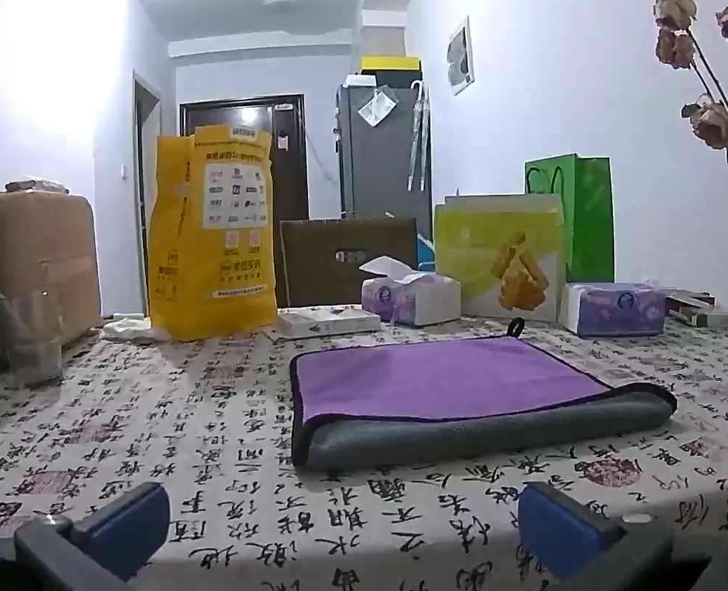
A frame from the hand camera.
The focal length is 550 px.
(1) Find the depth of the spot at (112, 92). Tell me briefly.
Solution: 3.14 m.
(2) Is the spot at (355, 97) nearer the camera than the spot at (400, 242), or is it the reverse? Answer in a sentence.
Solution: That's the spot at (400, 242).
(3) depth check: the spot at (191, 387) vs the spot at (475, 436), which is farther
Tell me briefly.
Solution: Farther: the spot at (191, 387)
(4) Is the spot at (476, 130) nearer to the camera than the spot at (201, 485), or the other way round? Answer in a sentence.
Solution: The spot at (201, 485) is closer.
